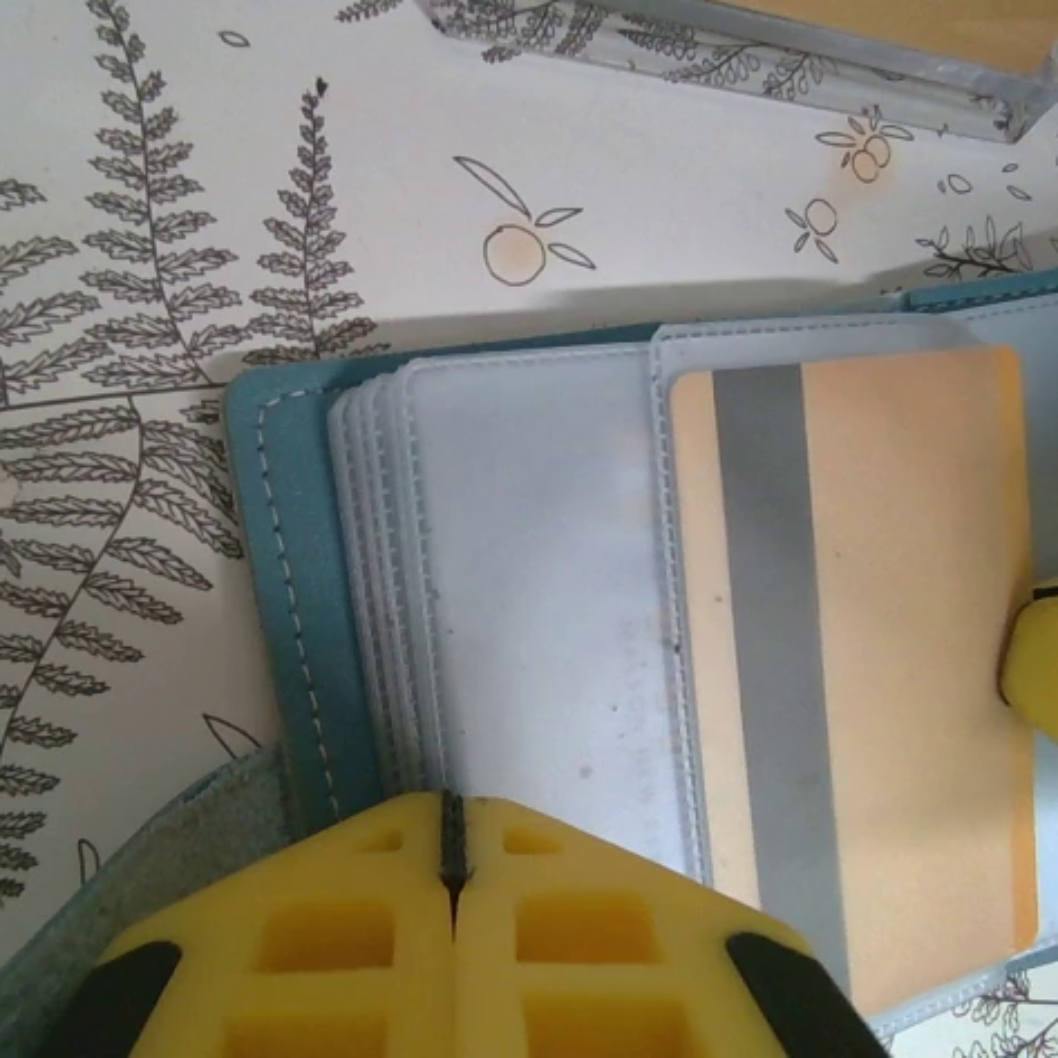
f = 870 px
Query: How long is it, the tan credit card at 915,772? A rough figure will do.
Result: Maybe 85 millimeters.
